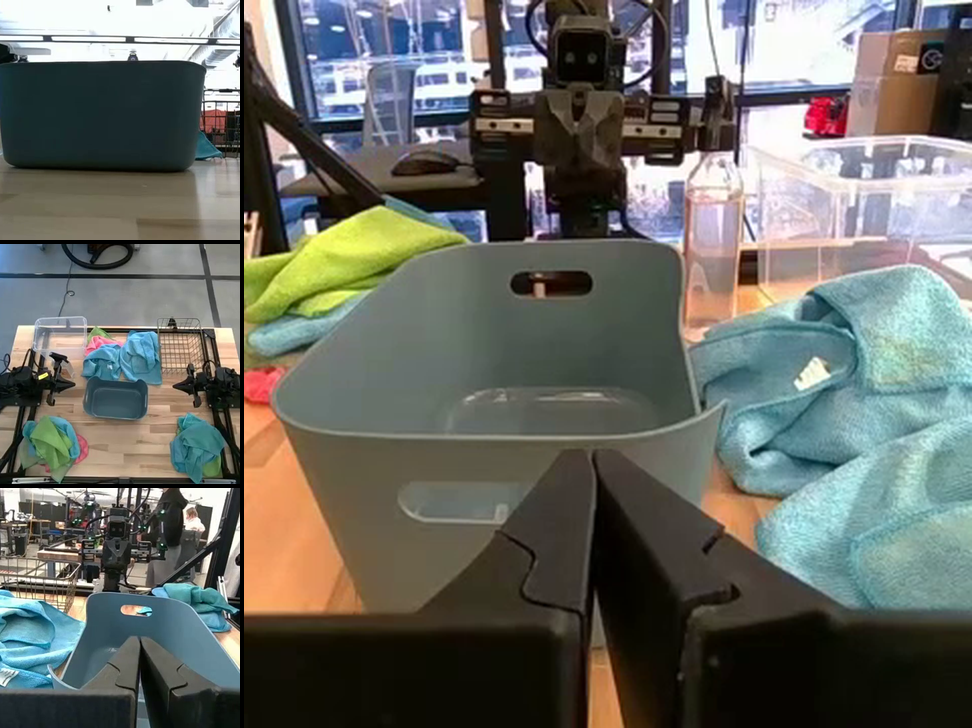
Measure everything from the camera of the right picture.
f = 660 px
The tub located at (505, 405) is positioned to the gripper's left.
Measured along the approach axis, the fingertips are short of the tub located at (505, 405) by 36 cm.
